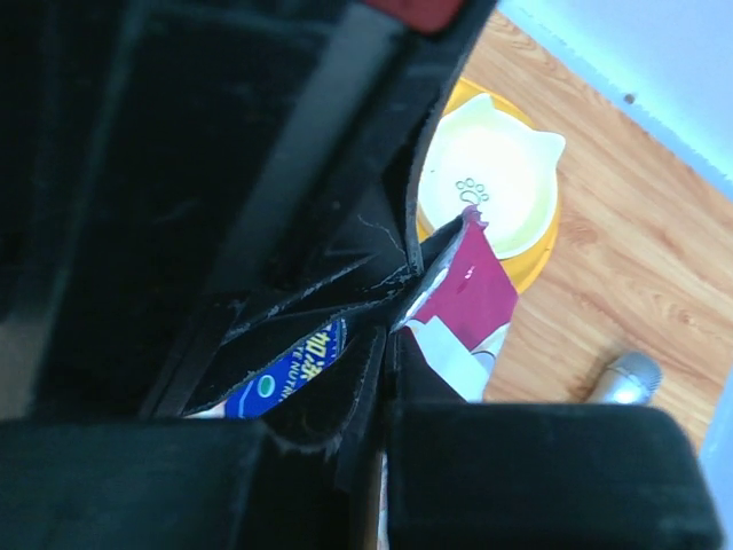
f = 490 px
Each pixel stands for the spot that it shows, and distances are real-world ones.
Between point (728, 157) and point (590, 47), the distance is 20.6 cm.
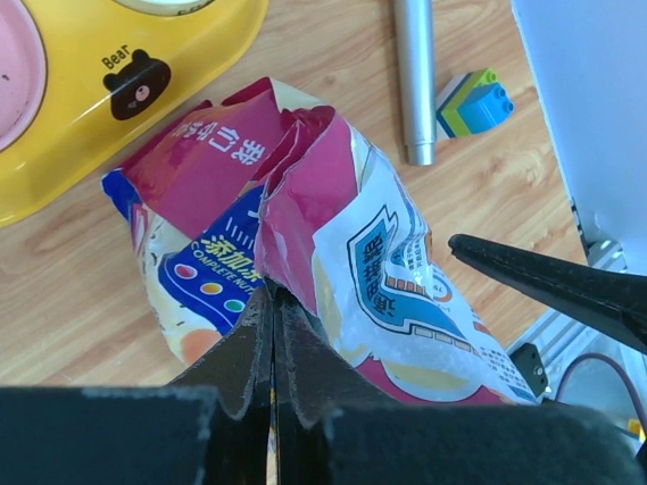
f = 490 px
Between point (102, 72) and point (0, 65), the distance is 6.4 cm.
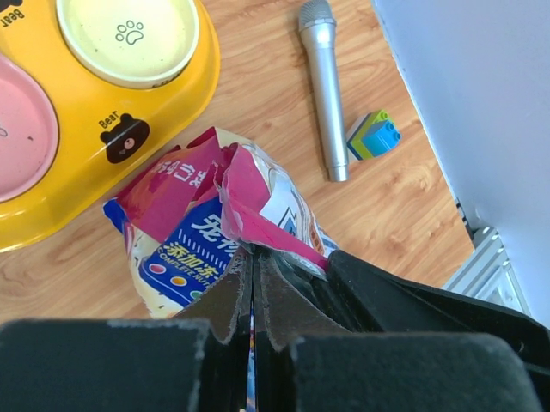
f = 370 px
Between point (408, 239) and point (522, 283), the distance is 31.3 cm.
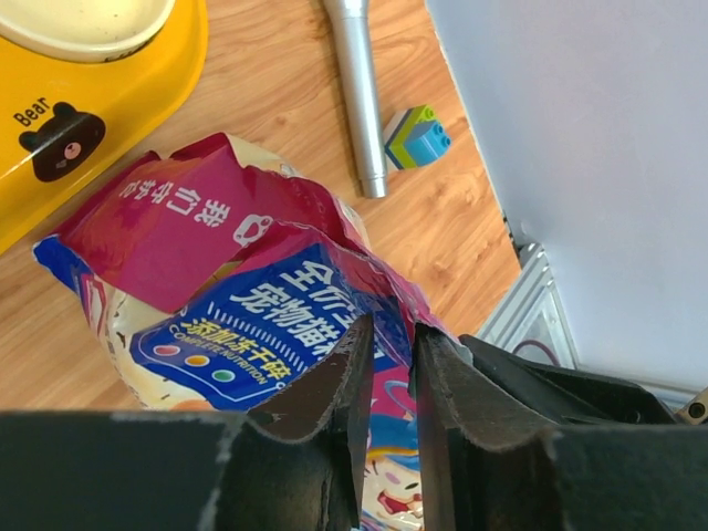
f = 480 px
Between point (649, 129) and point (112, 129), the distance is 56.5 cm.
